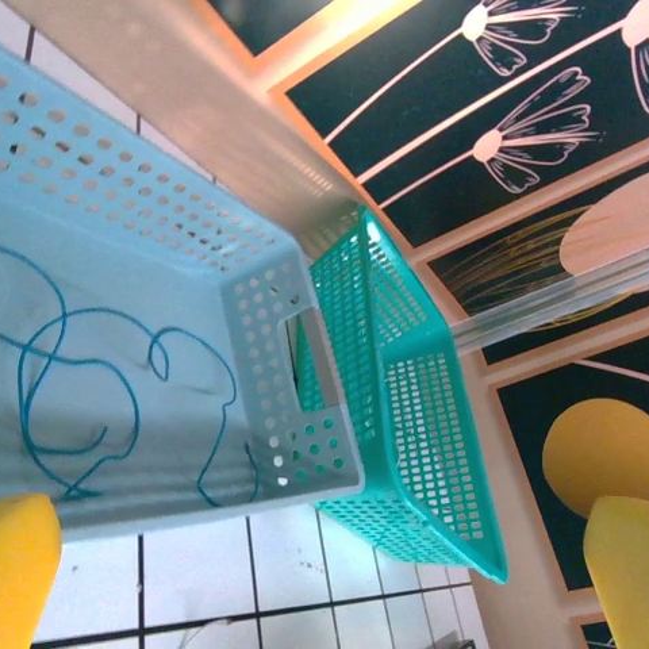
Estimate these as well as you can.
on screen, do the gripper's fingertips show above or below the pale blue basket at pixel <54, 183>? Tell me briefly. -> The gripper's fingertips appear below the pale blue basket at pixel <54, 183> in the camera image.
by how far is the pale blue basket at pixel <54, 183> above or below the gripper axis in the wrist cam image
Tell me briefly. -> Shift 0.011 meters up to line up.
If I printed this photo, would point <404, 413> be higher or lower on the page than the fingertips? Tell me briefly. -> In the photo, point <404, 413> appears higher than the fingertips.
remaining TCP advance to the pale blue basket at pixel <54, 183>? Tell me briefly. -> 0.240 meters forward.
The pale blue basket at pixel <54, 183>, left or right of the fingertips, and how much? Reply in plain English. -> 0.151 meters to the left to line up with the pale blue basket at pixel <54, 183>.
